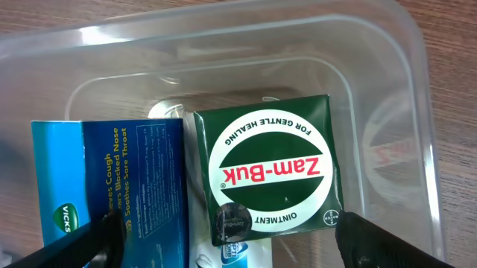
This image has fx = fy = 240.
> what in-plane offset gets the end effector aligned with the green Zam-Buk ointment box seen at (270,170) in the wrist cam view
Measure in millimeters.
15 mm to the right, then 12 mm up
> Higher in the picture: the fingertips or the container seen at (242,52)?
the container seen at (242,52)
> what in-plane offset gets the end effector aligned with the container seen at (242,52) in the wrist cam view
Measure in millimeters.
4 mm to the right, then 53 mm up
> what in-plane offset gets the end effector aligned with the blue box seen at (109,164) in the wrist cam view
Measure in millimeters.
46 mm to the left, then 25 mm up
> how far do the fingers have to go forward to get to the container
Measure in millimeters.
98 mm
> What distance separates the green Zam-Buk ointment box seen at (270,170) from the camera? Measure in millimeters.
106 mm
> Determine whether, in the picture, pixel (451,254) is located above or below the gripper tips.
below
